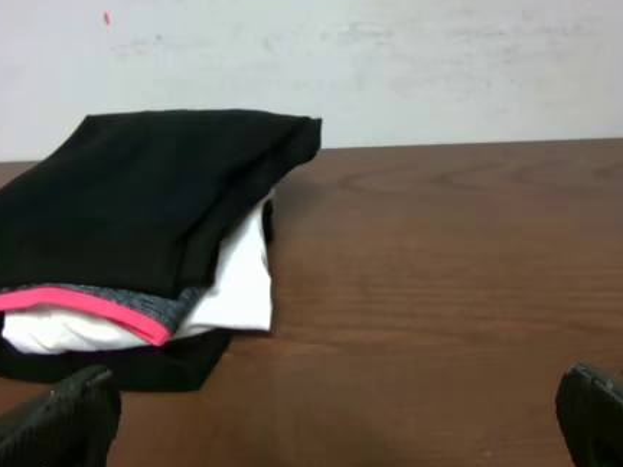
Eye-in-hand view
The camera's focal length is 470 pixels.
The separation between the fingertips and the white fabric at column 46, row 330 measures 26.4 centimeters.
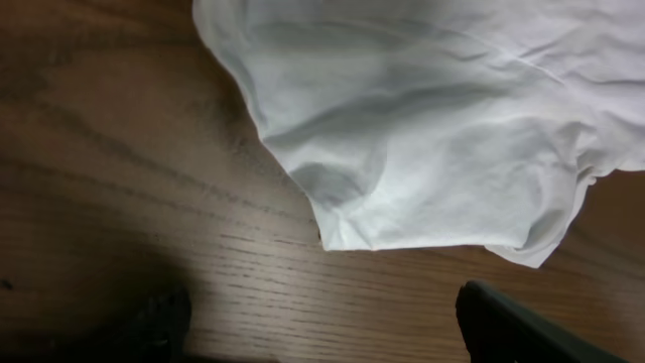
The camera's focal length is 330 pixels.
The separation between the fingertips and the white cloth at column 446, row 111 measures 12.4 centimeters.
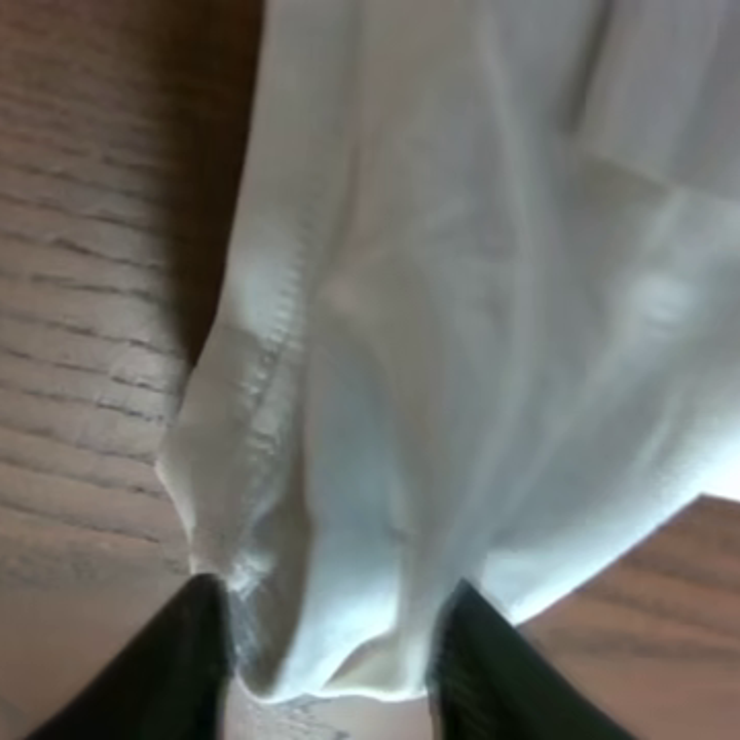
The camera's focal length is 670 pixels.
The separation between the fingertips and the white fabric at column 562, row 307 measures 5.3 centimeters.
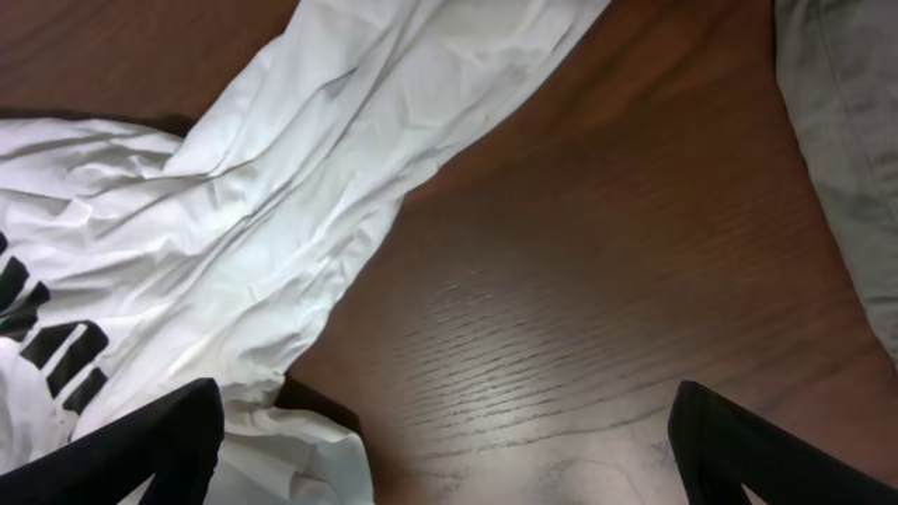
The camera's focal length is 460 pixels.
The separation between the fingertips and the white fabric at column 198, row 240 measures 25.0 centimeters.
